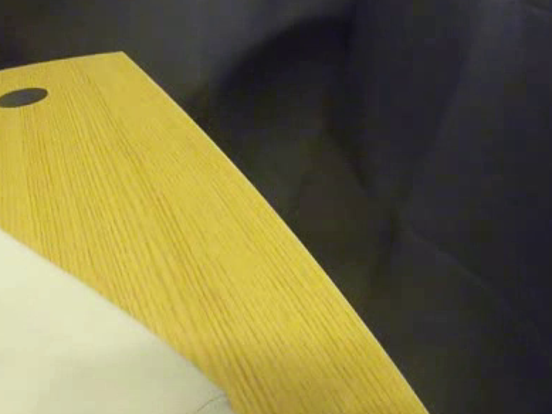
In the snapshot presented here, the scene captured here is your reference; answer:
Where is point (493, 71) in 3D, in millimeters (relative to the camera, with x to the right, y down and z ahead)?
(235, -169, 424)

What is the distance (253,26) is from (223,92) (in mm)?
122

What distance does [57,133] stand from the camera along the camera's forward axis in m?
0.316

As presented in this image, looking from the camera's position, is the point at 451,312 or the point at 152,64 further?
the point at 152,64

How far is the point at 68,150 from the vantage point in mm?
293

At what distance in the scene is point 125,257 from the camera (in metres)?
0.205

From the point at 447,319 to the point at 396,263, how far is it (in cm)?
11.2

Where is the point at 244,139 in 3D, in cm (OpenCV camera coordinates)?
(-4.5, -12.0, 70.4)

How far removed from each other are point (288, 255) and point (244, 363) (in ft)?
0.236

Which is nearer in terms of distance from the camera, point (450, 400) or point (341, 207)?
point (450, 400)

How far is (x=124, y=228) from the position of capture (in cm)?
22.3

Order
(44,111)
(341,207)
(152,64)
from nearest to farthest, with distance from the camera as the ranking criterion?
1. (44,111)
2. (152,64)
3. (341,207)

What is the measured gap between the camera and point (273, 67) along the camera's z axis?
0.646 metres

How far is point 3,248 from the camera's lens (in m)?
0.195

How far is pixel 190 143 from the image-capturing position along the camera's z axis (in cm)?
31.4

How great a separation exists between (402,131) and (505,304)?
26.5cm

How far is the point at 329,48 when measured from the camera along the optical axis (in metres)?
0.648

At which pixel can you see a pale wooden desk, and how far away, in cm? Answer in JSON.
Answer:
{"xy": [135, 190], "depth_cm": 25.6}
